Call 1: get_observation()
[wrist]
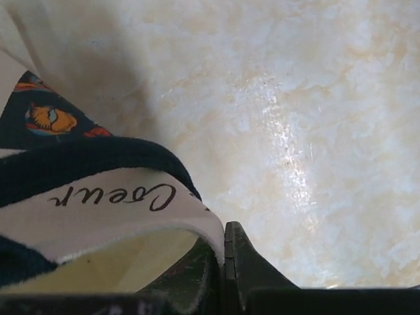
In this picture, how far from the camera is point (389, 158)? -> 34.6 centimetres
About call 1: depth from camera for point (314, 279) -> 37.1 centimetres
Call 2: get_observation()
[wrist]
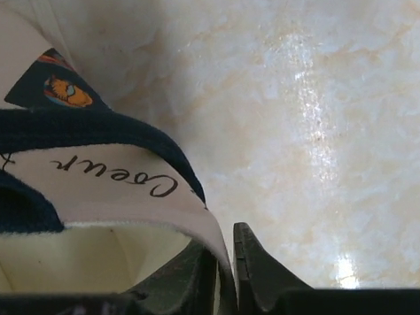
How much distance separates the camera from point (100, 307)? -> 3.3 centimetres
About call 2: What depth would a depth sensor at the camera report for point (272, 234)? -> 32.8 centimetres
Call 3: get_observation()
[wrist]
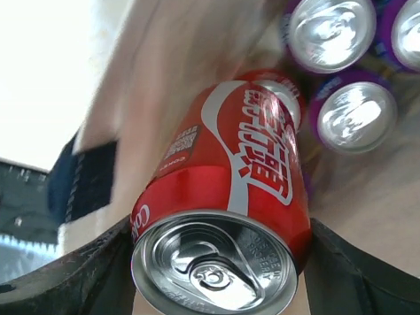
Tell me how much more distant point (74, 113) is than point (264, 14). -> 11.1 centimetres
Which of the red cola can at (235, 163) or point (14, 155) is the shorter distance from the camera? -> the red cola can at (235, 163)
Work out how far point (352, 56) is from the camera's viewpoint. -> 23.6 centimetres
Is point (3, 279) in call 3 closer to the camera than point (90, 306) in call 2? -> no
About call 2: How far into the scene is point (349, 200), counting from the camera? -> 31.3 centimetres
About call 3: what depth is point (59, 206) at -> 14.7 centimetres
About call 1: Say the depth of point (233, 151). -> 34.2 centimetres
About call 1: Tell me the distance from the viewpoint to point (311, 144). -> 34.2 centimetres
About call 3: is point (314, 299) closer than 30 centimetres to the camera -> yes
